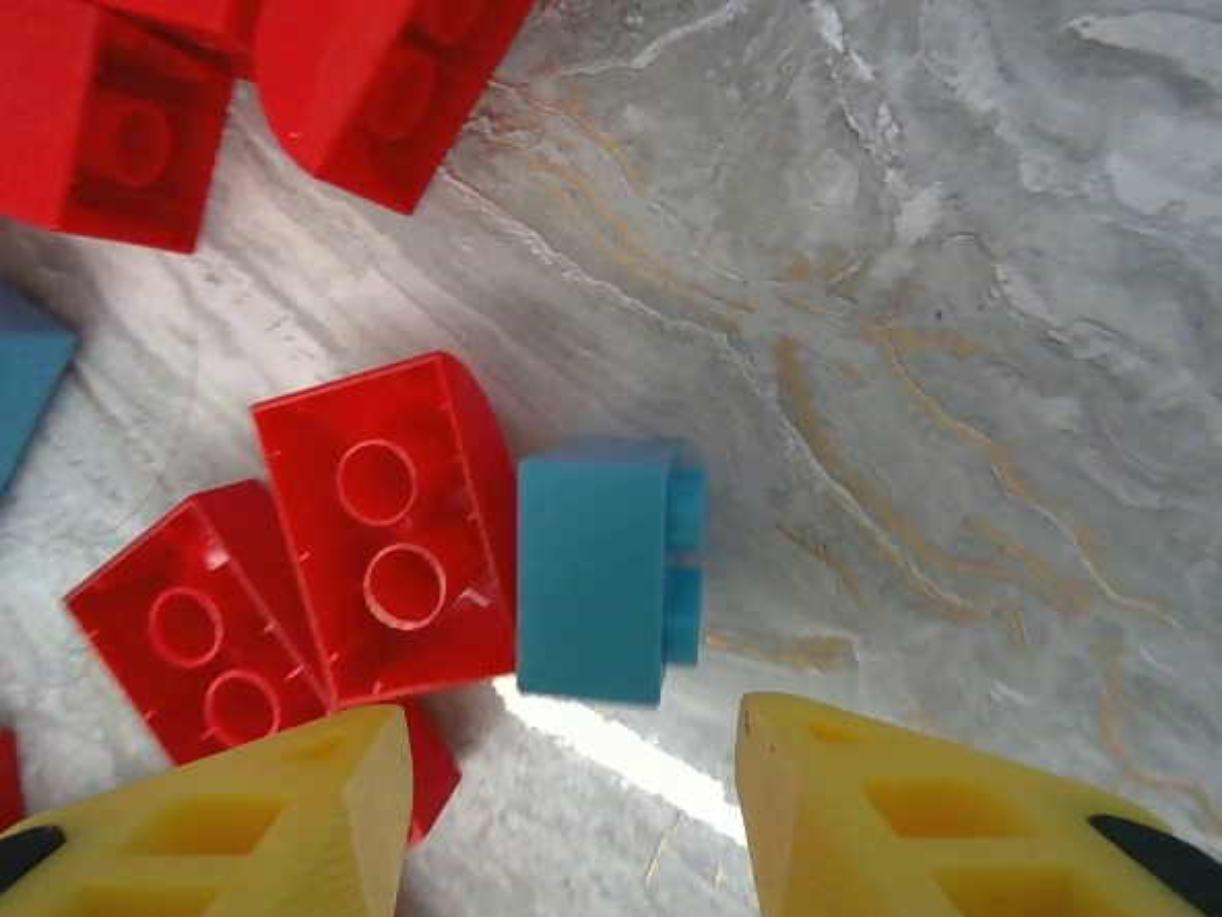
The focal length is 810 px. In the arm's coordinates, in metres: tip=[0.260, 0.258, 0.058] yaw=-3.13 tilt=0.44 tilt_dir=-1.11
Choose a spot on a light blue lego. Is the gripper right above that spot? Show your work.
Light blue lego: at (609, 507)
Spot straight below the gripper: (591, 697)
Offset right in the image ≈ 0.003 m
Offset up in the image ≈ 0.025 m
Image right, in the arm's axes = (cos(yaw), sin(yaw)) = (cos(-3.13), sin(-3.13)) = (-1.000, -0.012)
Image up, in the arm's axes = (-sin(yaw), cos(yaw)) = (0.012, -1.000)
Move = offset right × image right + offset up × image up = 0.003 × (-1.000, -0.012) + 0.025 × (0.012, -1.000) = (-0.003, -0.025) m
Target = tip + move = (0.260, 0.258) + (-0.003, -0.025) = (0.257, 0.233) m
Length of the move = √((-0.003)² + (-0.025)²) = 0.025 m
Lined up (within 0.02 m)? 0.025 ≥ 0.02, so no
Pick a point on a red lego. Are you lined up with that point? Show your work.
Red lego: at (389, 461)
Spot straight below the gripper: (591, 697)
Offset right in the image ≈ -0.033 m
Offset up in the image ≈ 0.029 m
Image right, in the arm's axes = (cos(yaw), sin(yaw)) = (cos(-3.13), sin(-3.13)) = (-1.000, -0.012)
Image up, in the arm's axes = (-sin(yaw), cos(yaw)) = (0.012, -1.000)
Move = offset right × image right + offset up × image up = -0.033 × (-1.000, -0.012) + 0.029 × (0.012, -1.000) = (0.033, -0.029) m
Target = tip + move = (0.260, 0.258) + (0.033, -0.029) = (0.293, 0.229) m
Length of the move = √(0.033² + (-0.029)²) = 0.044 m
Lined up (within 0.02 m)? 0.044 ≥ 0.02, so no
